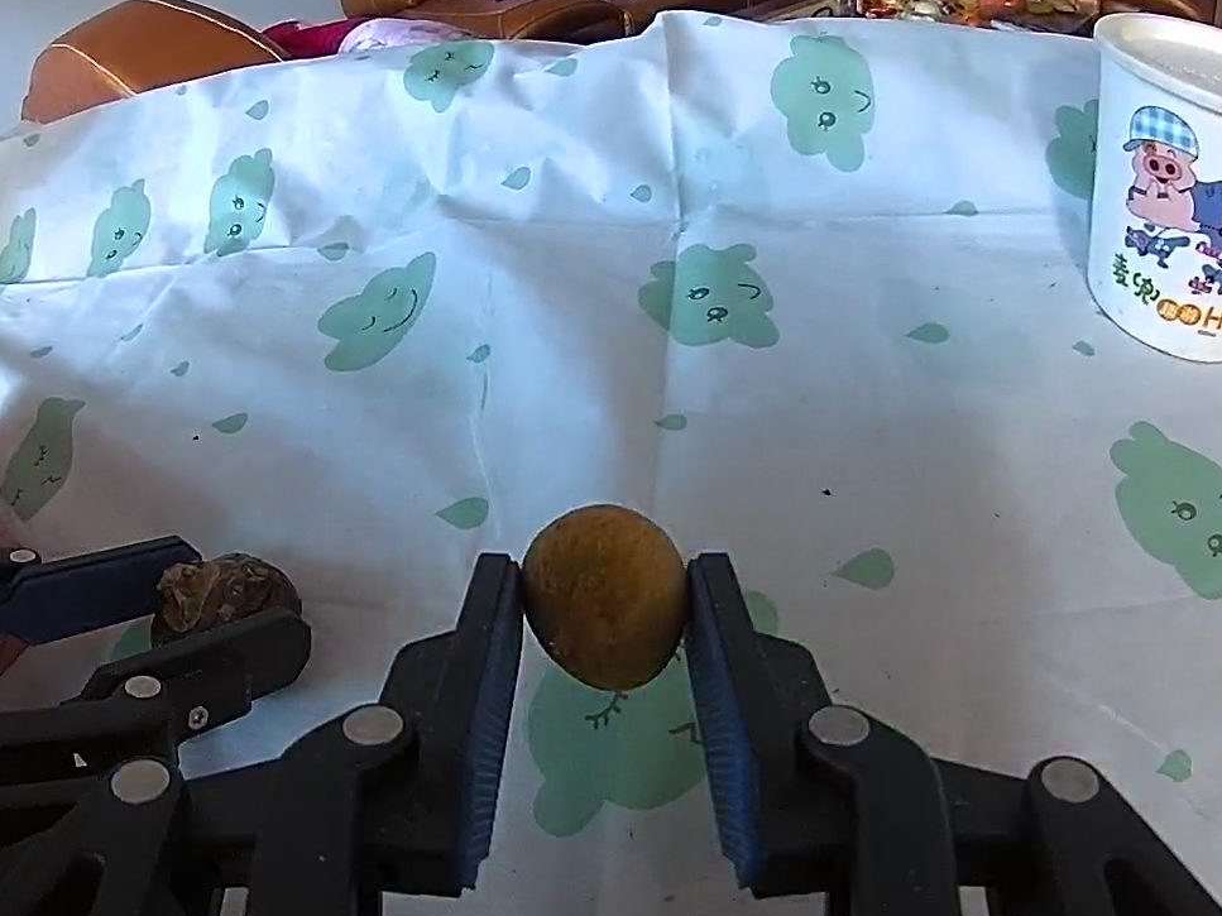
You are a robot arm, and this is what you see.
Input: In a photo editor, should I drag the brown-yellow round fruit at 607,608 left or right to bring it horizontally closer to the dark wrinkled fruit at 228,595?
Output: left
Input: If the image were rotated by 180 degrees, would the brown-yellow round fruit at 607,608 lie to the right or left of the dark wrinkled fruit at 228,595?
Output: left
